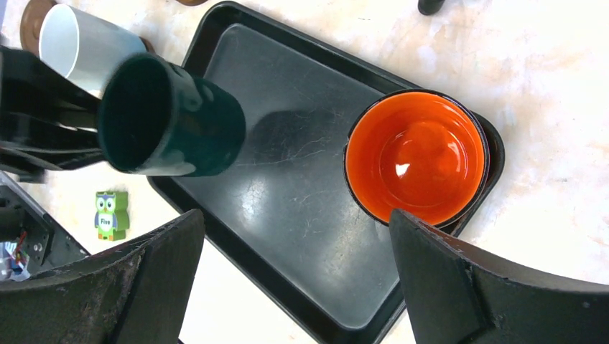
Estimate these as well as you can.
Operator: How deep is the small orange-red cup relative to the fingertips, in the gripper's pointing direction? Give it in centimeters. Roughly is fine.
Robot: 11
Operator: How far to go forward till I'm level with the dark green mug @ column 171, row 120? Give it in centimeters. Roughly is fine.
Robot: 9
Operator: How far are you from the white mug @ column 85, row 46? Measure from the fingertips. Give it in centimeters. Roughly is fine.
Robot: 35
